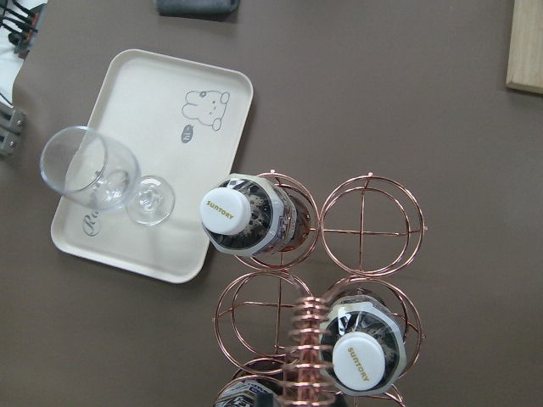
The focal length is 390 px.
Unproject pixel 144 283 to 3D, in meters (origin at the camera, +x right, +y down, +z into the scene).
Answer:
(-0.173, 0.106, 0.538)

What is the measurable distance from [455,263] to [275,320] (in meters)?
0.248

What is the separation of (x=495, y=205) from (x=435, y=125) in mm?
134

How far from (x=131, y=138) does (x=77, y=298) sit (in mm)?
236

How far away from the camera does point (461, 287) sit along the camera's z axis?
20.19 inches

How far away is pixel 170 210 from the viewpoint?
1.810 ft

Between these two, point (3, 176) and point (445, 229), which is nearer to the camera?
point (445, 229)

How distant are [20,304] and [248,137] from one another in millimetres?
391

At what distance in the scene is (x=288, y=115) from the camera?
0.568 meters

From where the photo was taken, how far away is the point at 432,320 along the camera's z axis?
0.508 m

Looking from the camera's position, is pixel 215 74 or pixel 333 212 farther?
pixel 215 74

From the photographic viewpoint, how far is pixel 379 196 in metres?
0.540

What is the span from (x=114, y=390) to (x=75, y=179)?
30.0 cm

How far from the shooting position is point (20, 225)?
1.840 feet

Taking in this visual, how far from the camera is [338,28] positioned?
58.8cm

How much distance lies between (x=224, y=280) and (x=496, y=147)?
1.361 feet

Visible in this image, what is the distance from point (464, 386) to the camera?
492 millimetres

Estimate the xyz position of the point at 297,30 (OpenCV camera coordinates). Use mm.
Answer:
(38, -262, 591)

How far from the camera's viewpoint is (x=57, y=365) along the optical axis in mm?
525

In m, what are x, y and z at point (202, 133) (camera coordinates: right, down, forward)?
(-0.100, -0.104, 0.570)

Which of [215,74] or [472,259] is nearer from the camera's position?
[472,259]
